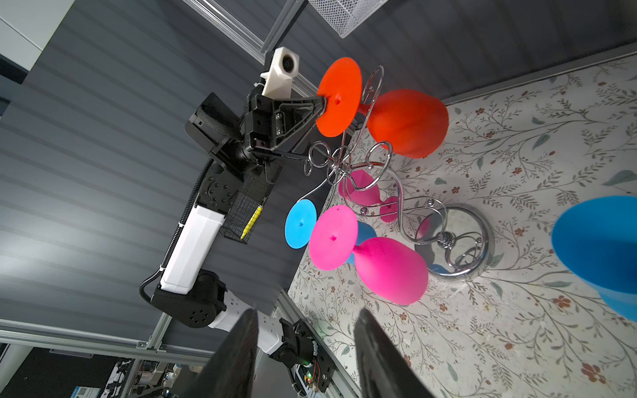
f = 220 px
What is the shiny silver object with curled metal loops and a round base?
It is a chrome rack for holding stemmed glasses.
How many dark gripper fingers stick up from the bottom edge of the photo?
There are two dark gripper fingers.
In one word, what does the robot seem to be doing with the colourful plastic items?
Hanging
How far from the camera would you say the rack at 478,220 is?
42.6 cm.
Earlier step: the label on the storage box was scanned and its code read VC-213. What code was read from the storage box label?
Code VC-213
